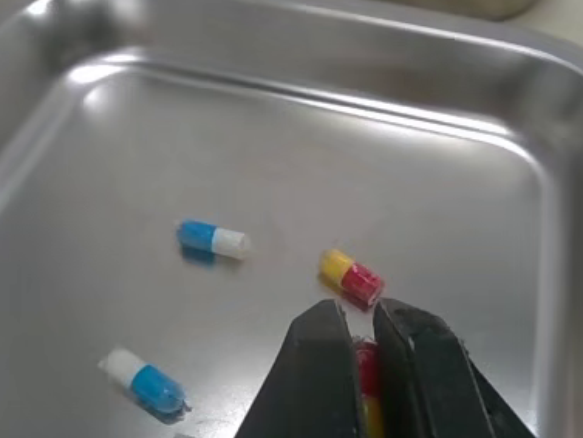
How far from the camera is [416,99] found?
0.680 feet

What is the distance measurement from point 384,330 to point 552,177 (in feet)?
0.406

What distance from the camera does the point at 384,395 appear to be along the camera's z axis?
0.275 ft

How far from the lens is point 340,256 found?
0.167 metres

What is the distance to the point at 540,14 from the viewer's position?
0.248 m

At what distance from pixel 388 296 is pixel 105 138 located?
105 millimetres

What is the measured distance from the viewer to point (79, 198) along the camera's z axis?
0.185 meters

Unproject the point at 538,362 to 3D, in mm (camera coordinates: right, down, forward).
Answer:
(64, 37, 153)

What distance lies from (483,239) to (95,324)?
0.369ft

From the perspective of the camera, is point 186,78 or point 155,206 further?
point 186,78

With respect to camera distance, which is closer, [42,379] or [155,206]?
[42,379]

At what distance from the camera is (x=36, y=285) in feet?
0.543

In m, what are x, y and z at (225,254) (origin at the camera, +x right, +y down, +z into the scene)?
(-0.019, 0.010, 0.172)

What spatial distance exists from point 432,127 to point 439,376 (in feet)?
0.485

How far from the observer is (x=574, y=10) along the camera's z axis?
251mm

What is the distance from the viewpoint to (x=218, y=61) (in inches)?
8.55

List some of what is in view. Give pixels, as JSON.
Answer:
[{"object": "red-yellow capsule", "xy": [368, 389]}]

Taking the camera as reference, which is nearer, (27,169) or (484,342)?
(484,342)
